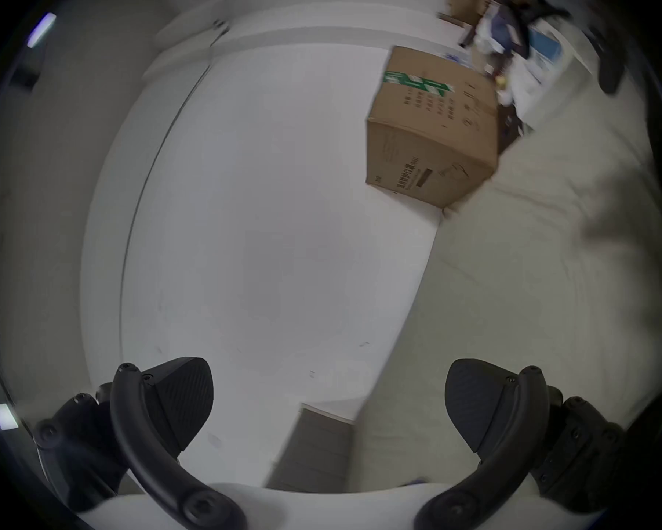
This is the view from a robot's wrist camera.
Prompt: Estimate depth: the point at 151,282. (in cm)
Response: 144.3 centimetres

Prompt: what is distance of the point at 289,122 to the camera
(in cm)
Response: 128.8 centimetres

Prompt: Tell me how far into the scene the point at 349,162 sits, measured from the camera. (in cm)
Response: 121.9 centimetres

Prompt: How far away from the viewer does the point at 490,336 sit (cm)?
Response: 38.0 centimetres

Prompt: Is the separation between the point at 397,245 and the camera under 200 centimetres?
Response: yes

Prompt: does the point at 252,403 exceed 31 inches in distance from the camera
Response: yes

